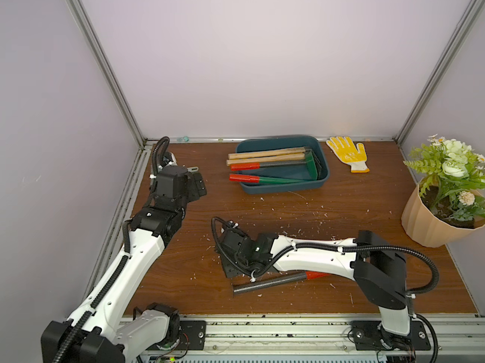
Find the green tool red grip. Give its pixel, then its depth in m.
(312, 170), 1.053 m
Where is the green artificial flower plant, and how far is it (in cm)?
(452, 177), 73.8 cm
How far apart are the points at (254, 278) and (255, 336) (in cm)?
30.1
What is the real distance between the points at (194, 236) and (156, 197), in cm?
39.7
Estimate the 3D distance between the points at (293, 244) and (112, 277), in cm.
32.7
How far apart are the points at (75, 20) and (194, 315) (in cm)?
96.2
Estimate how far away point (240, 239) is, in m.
0.646
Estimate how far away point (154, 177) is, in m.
0.581
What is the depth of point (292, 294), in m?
0.819
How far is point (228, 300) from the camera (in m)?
0.810
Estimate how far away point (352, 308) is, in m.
0.794
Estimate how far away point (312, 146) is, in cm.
116.0
